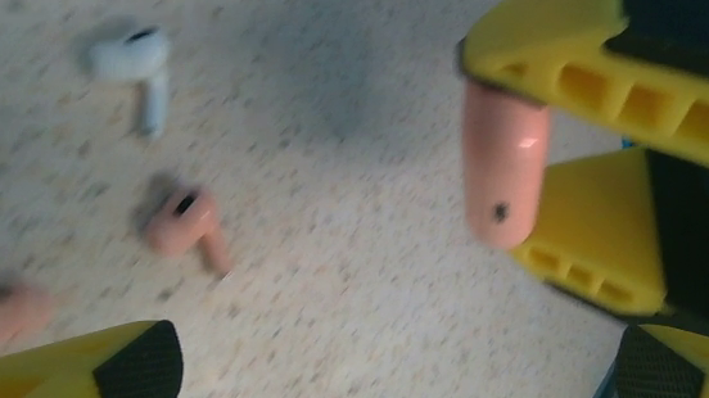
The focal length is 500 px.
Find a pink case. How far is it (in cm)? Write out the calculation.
Position in the image: (506, 167)
Edge pixels: (463, 163), (545, 168)
Span in the image = √((545 - 463)² + (168 - 163)²) = 82 px
Physical span ≈ 2.0 cm
Depth = focal length × physical span / span in the image = 500 × 2.0 / 82 = 12.2 cm
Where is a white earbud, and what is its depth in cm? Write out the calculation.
Position in the image: (134, 66)
Edge pixels: (101, 80), (167, 82)
Span in the image = √((167 - 101)² + (82 - 80)²) = 66 px
Physical span ≈ 1.9 cm
Depth = focal length × physical span / span in the image = 500 × 1.9 / 66 = 14.4 cm
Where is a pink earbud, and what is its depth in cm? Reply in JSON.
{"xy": [185, 225], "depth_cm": 14.7}
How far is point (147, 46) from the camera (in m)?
0.145
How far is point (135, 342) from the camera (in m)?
0.083
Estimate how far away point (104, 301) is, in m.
0.137
